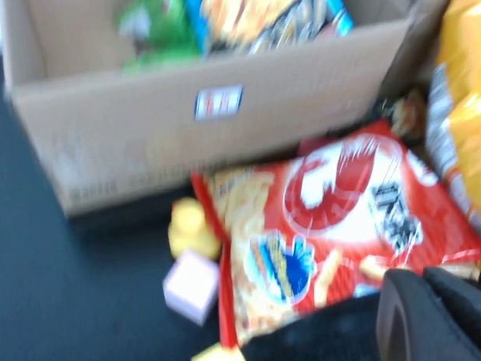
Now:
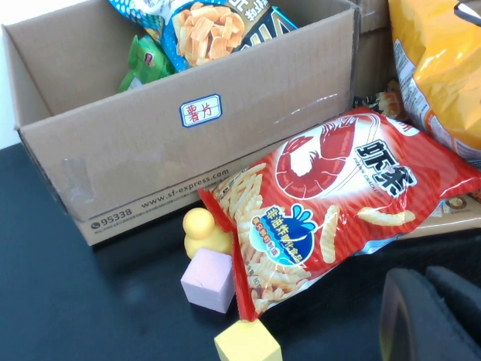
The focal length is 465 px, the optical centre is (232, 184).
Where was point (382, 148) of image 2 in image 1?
[396, 191]
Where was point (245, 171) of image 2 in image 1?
[249, 175]
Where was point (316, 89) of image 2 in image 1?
[342, 96]
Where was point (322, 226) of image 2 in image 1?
[320, 270]
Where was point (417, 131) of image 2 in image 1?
[434, 180]
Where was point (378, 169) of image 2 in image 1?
[388, 215]
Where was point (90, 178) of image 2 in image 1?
[79, 155]
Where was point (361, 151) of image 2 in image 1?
[376, 190]
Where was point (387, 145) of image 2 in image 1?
[402, 190]
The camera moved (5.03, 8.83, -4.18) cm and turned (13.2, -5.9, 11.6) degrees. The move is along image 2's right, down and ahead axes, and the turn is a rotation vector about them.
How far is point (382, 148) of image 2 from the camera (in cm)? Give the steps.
Match in image 1: (396, 191)
Lens distortion: small
Without the rotation = (396, 191) rotated by (-13.2, 5.9, -11.6) degrees = (466, 261)
Parallax in y = 261 − 148 = 113 px
Pixels from centre = 261 − 184 = 77 px
Depth = (focal length × move down − pixels from centre × move ahead) / parallax = (465 × 8.83 − 77 × (-4.18)) / 113 = (4105.95 − (-321.86)) / 113 = 4427.81 / 113 = 39.2 cm
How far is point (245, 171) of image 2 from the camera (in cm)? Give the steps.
Match in image 1: (249, 175)
Lens distortion: small
Without the rotation = (249, 175) rotated by (-13.2, 5.9, -11.6) degrees = (307, 275)
Parallax in y = 275 − 171 = 104 px
Pixels from centre = 275 − 184 = 91 px
Depth = (focal length × move down − pixels from centre × move ahead) / parallax = (465 × 8.83 − 91 × (-4.18)) / 104 = (4105.95 − (-380.38)) / 104 = 4486.33 / 104 = 43.1 cm
